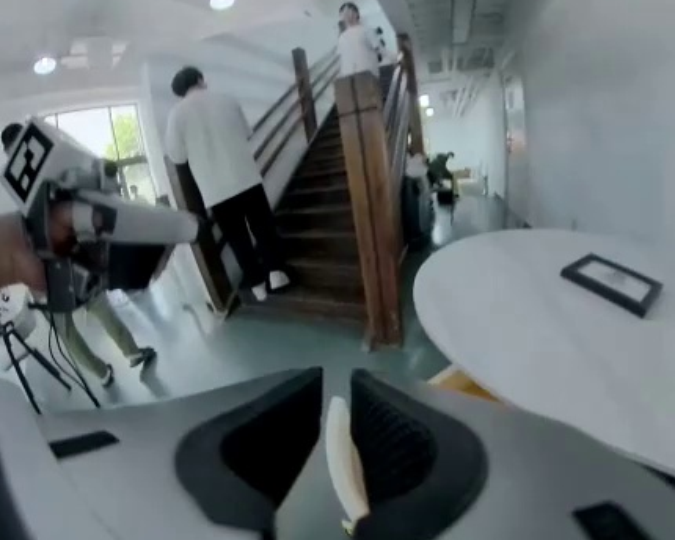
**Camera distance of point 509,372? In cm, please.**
20

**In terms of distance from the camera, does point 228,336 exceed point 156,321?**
no

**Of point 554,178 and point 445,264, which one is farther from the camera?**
point 554,178

